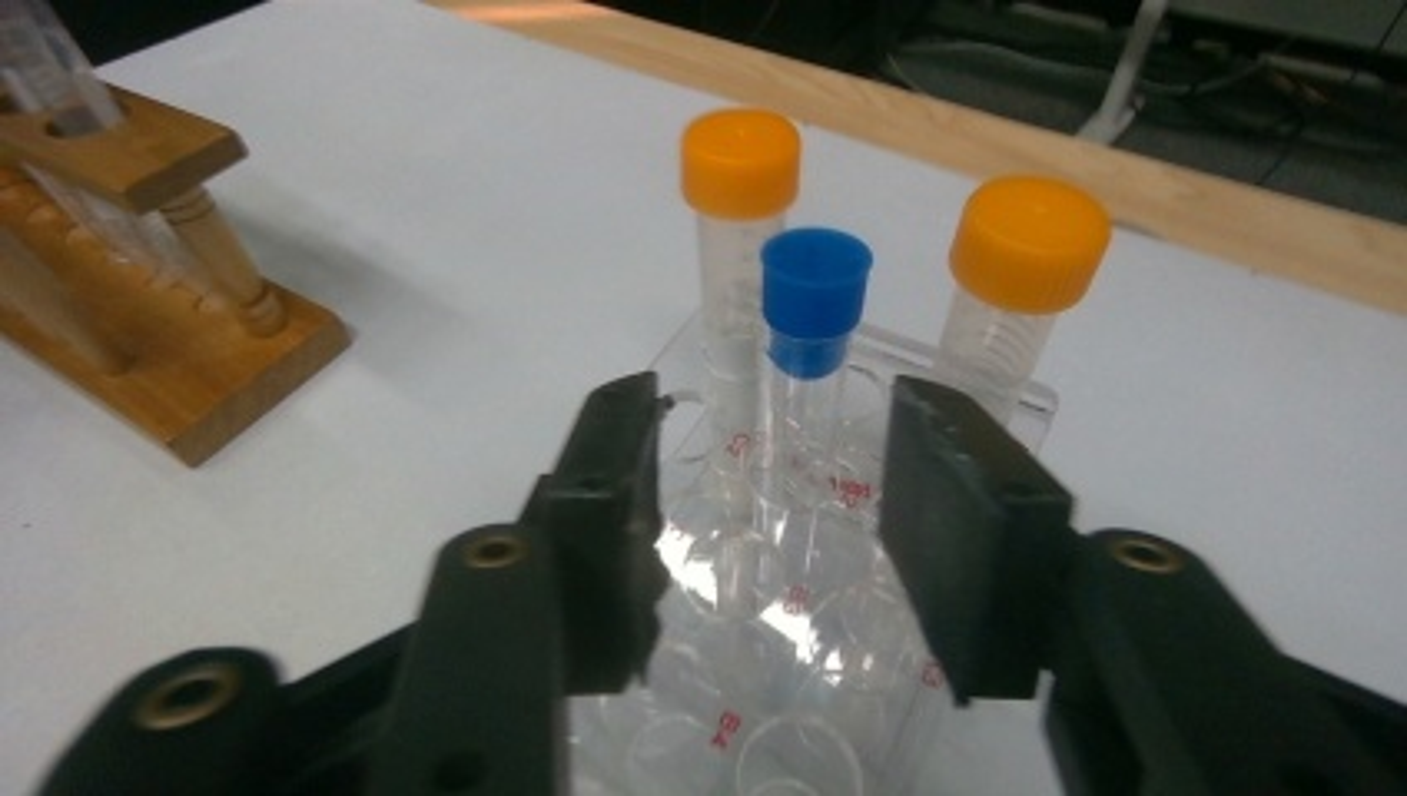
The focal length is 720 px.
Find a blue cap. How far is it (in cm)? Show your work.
Location: (817, 260)
Endpoints: (764, 303), (861, 303)
Size in pixels = 861 − 764 = 97 px
True size ≈ 1.4 cm
Depth = focal length × true size ÷ size in pixels = 720 × 1.4 ÷ 97 = 10.4 cm
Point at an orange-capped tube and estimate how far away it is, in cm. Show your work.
Location: (1033, 227)
Endpoints: (950, 260), (1057, 313)
Size in pixels = √((1057 − 950)² + (313 − 260)²) = 119 px
True size ≈ 1.7 cm
Depth = focal length × true size ÷ size in pixels = 720 × 1.7 ÷ 119 = 10.3 cm
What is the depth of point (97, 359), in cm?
23.4
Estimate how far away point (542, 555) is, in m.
0.070
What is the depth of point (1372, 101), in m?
1.519
